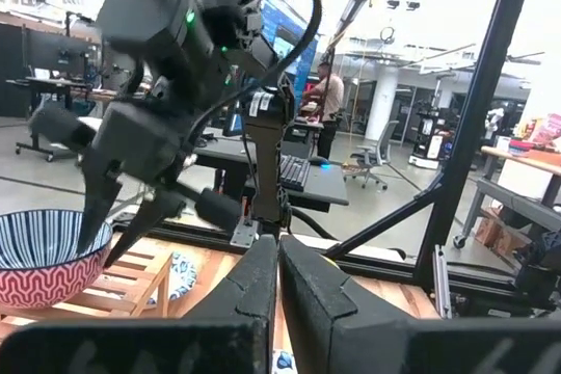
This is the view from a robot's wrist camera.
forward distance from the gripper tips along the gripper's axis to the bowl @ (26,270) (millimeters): 112
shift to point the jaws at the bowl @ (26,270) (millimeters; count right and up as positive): [-172, -83]
